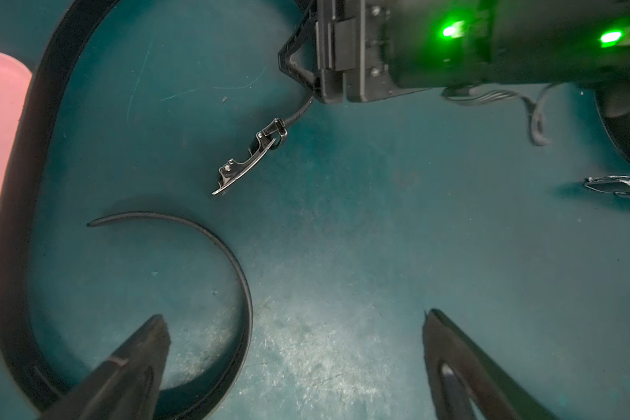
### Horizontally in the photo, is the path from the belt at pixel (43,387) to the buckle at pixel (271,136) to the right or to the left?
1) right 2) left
1

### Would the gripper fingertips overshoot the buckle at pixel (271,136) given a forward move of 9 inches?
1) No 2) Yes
2

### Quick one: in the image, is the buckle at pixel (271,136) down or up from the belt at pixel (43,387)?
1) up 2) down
1

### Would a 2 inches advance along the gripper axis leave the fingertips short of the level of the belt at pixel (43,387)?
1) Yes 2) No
2

